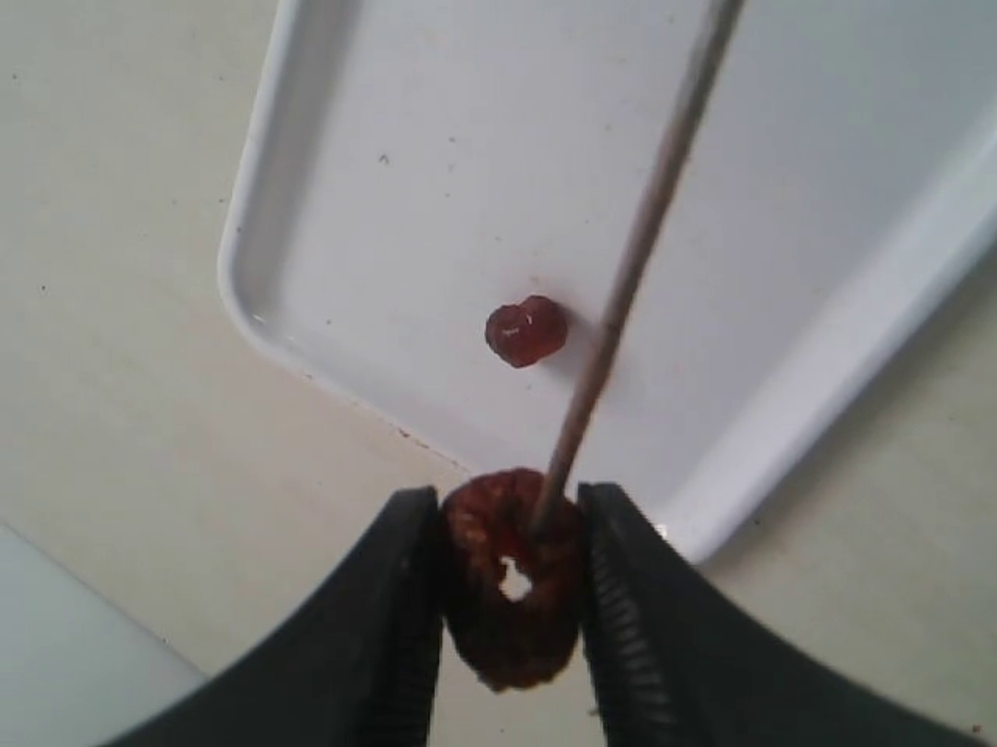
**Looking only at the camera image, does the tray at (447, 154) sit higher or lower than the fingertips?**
higher

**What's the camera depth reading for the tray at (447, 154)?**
around 0.229 m

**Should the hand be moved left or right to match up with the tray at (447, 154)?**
left

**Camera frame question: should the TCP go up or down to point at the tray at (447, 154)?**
up

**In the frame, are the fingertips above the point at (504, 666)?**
yes

